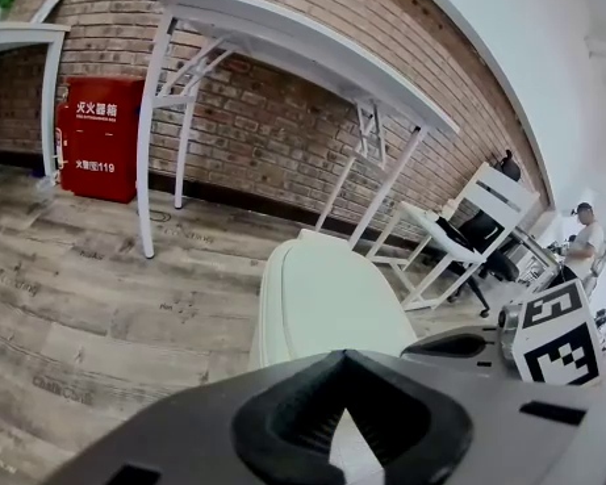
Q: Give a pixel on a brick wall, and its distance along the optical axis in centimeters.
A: 272,107, 80.6cm
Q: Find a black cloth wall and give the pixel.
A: This image doesn't seem to have a black cloth wall in it.
